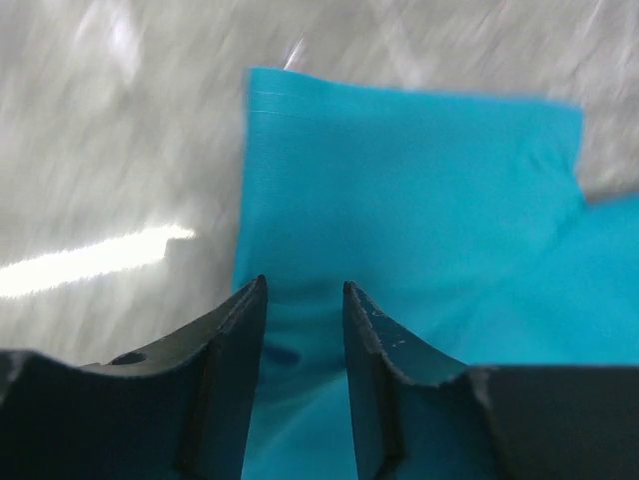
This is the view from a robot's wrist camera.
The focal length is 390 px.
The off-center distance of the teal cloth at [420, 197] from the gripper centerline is 0.05 m right.
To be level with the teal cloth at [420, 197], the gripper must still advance 0.04 m.
